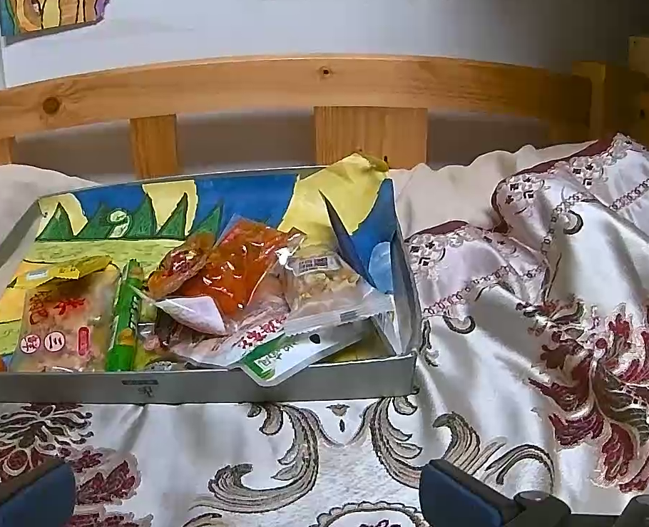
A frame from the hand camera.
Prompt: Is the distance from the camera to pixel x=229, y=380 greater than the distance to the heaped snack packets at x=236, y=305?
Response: No

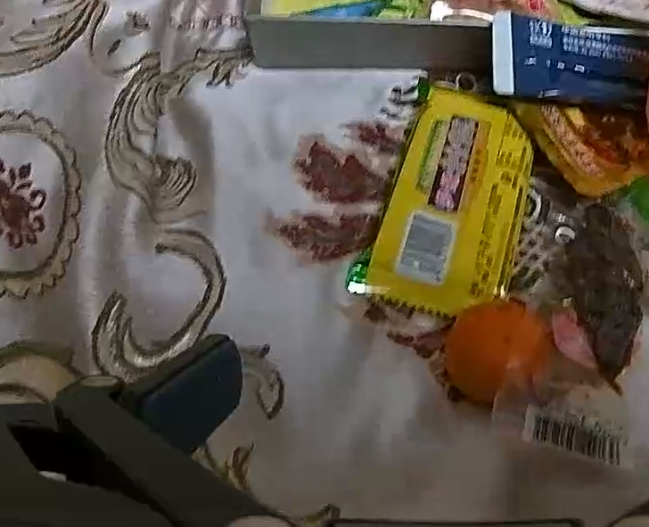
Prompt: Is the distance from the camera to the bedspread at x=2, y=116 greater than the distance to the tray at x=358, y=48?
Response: No

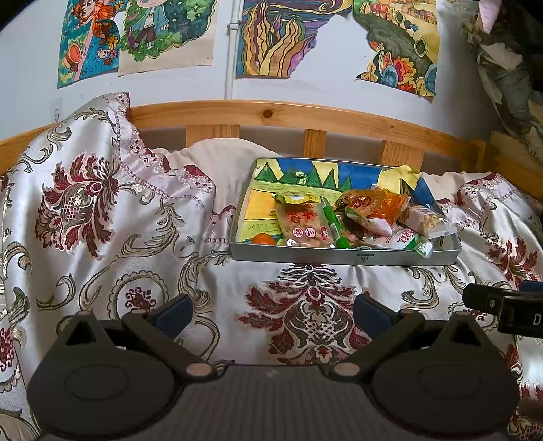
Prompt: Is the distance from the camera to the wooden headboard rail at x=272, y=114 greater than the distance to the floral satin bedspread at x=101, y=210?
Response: Yes

